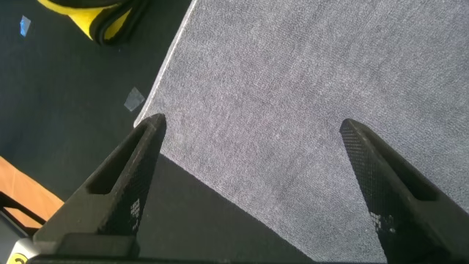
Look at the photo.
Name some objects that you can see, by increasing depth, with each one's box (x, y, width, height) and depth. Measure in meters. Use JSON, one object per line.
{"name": "gray towel", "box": [136, 0, 333, 262], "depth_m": 0.228}
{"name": "yellow and black cloth", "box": [38, 0, 111, 45], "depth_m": 0.244}

